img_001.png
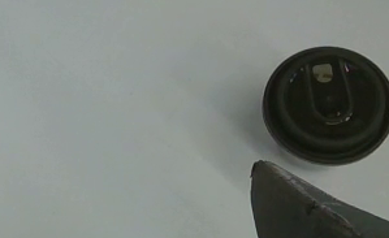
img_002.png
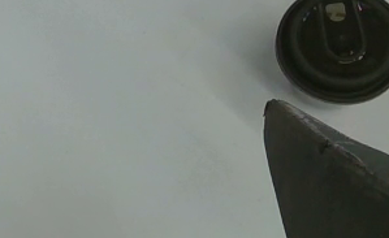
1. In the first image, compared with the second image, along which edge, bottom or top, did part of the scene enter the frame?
top
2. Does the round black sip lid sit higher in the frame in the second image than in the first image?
yes
